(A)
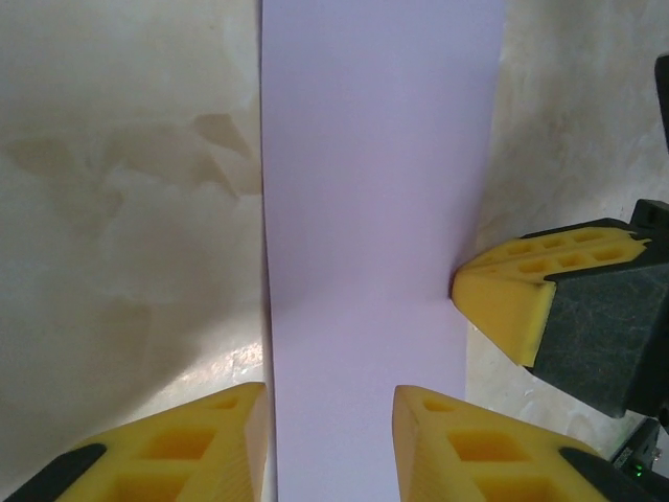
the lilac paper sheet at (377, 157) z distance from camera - 13 cm.
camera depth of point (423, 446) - 6 cm.
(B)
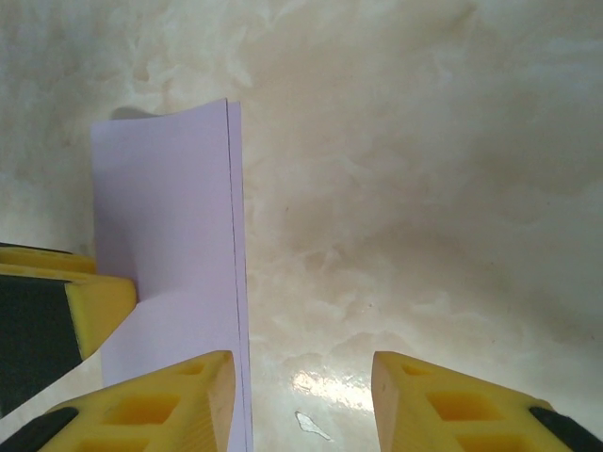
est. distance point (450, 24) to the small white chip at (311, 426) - 15 cm.
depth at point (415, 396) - 7 cm.
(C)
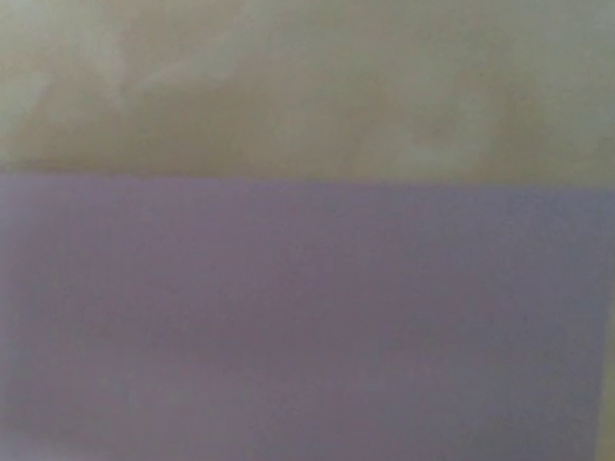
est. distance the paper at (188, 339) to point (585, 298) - 6 cm.
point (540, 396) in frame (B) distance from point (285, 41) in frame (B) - 15 cm.
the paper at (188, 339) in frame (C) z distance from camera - 10 cm.
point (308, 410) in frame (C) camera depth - 10 cm.
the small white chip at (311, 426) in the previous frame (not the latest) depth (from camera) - 15 cm.
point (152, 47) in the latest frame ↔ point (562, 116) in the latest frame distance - 6 cm.
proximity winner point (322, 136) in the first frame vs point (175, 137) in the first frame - Point (175, 137) in the first frame.
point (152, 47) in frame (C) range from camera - 10 cm.
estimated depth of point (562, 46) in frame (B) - 10 cm.
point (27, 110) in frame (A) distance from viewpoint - 8 cm.
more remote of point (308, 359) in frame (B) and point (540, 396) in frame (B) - Point (308, 359) in frame (B).
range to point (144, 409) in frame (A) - 10 cm.
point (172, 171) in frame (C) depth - 10 cm.
